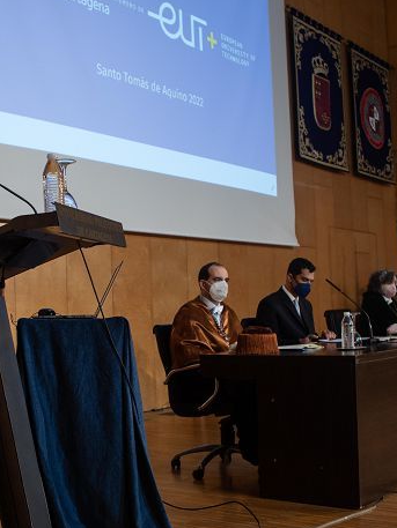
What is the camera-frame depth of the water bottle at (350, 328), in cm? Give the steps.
Edge pixels: (349, 311), (349, 349)
Real size across the line of sight ≈ 17.2 cm
Size in pixels = 349 − 311 = 38 px
Focal length ≈ 780 px
Depth = focal length × real size ÷ size in pixels = 780 × 17.2 ÷ 38 = 353.1 cm
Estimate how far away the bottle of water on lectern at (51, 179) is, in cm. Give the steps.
Edge pixels: (51, 154), (53, 210)
Real size across the line of sight ≈ 15.2 cm
Size in pixels = √((53 − 51)² + (210 − 154)²) = 56 px
Depth = focal length × real size ÷ size in pixels = 780 × 15.2 ÷ 56 = 211.7 cm
